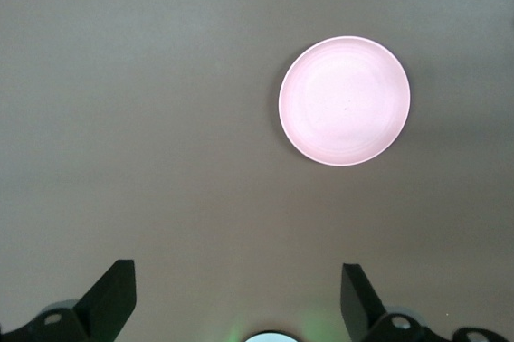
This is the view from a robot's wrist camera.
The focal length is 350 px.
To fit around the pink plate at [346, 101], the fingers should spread 20.0 cm.
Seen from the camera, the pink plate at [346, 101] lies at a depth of 55.3 cm.
